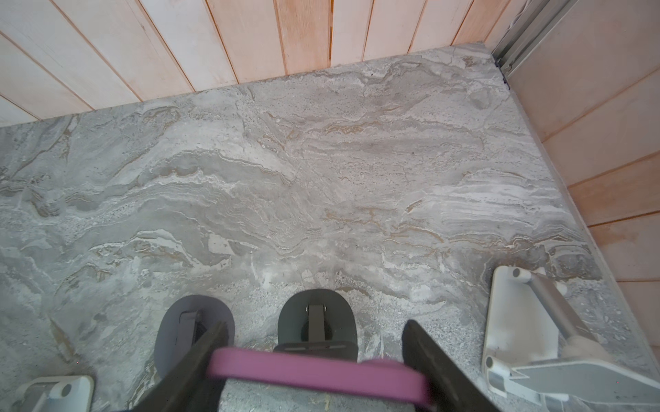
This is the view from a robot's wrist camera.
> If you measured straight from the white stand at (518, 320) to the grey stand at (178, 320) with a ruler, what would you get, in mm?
around 344 millimeters
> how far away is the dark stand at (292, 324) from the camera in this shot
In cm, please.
around 24.4 centimeters
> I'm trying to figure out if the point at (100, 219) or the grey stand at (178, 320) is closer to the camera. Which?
the grey stand at (178, 320)
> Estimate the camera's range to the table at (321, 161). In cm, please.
around 29.9 centimeters
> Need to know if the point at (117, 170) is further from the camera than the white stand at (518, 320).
yes
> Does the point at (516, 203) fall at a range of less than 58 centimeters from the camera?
yes
